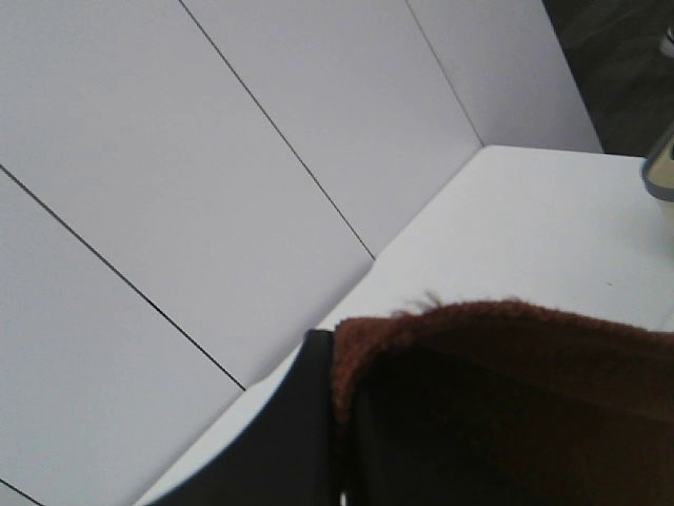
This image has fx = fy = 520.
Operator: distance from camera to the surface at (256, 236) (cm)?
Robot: The camera is 99.7 centimetres from the surface at (256, 236).
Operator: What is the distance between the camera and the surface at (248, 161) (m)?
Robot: 0.951 metres, roughly.
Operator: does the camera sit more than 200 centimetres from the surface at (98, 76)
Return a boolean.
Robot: False
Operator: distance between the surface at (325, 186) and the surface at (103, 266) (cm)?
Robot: Roughly 43.8 centimetres.
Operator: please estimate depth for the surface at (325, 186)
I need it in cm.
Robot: Its depth is about 105.7 centimetres.
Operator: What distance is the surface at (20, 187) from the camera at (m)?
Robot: About 0.774 metres.
